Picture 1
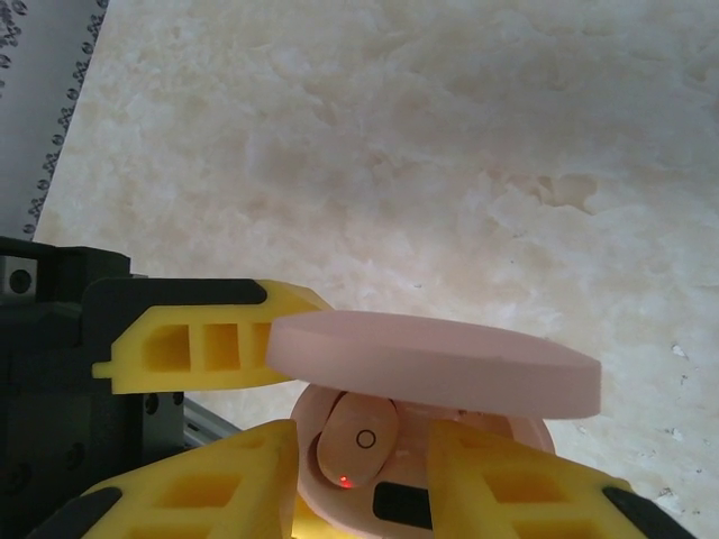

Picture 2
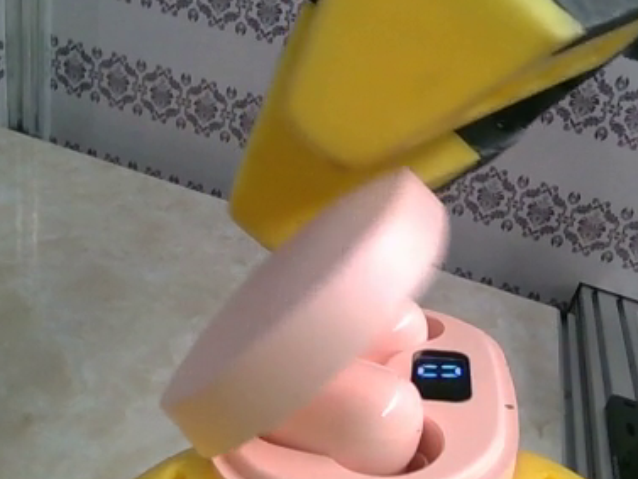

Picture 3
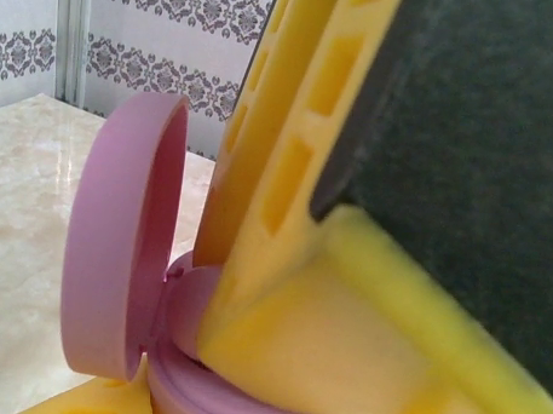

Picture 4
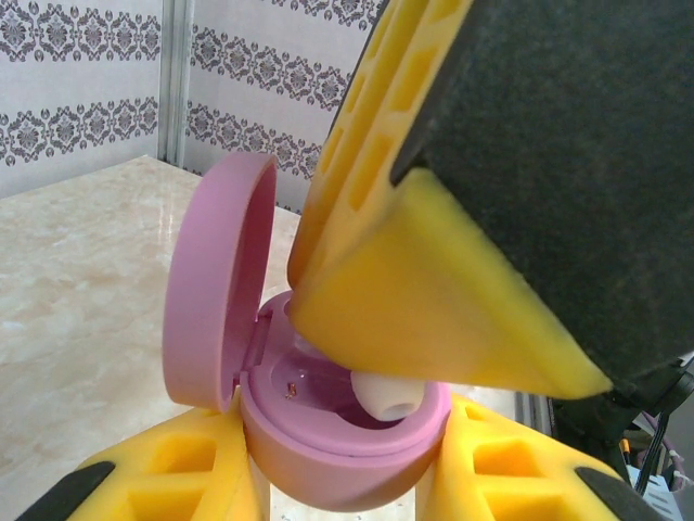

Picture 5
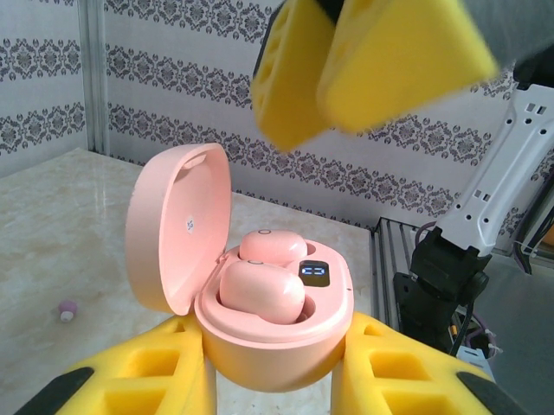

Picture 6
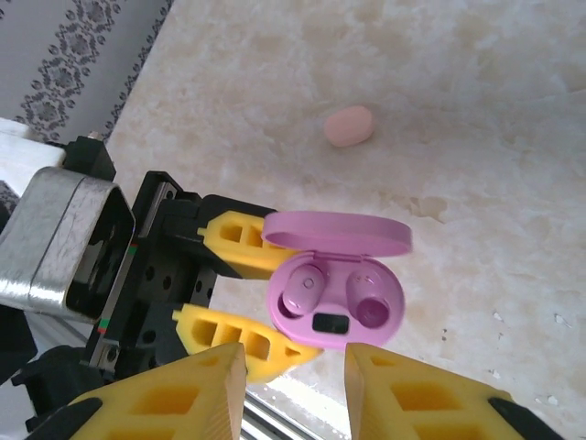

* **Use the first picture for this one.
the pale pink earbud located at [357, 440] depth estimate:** 0.095 metres
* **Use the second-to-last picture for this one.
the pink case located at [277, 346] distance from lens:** 0.069 metres
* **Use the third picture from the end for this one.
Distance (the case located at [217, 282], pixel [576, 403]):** 0.497 metres
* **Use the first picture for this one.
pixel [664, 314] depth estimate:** 0.291 metres
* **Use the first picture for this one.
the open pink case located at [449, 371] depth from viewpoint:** 0.066 metres
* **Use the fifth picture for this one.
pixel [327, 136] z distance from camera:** 0.733 metres
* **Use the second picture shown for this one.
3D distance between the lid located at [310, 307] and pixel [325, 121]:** 0.040 metres
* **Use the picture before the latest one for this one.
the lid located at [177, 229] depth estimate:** 0.087 metres
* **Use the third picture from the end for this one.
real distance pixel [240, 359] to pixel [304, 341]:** 0.013 metres
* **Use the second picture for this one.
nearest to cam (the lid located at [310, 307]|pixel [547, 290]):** the lid located at [310, 307]
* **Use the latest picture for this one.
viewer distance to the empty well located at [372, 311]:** 0.150 metres
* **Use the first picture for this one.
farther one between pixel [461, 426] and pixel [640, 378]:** pixel [640, 378]
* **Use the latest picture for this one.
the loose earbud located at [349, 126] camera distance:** 0.424 metres
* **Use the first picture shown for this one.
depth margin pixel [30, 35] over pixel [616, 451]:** 0.198 metres
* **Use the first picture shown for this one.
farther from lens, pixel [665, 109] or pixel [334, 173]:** pixel [334, 173]
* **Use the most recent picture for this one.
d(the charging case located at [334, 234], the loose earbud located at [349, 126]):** 0.320 metres
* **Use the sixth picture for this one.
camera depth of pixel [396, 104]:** 0.435 metres
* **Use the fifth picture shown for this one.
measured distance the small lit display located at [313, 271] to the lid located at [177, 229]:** 0.038 metres
